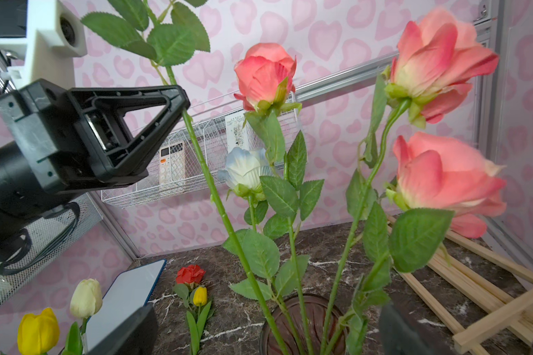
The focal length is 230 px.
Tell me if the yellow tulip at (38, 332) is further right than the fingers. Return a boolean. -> false
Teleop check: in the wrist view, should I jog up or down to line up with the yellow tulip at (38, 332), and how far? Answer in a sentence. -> Moving 15.4 centimeters down aligns it.
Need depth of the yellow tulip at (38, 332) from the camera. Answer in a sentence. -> The yellow tulip at (38, 332) sits about 25.0 centimeters away.
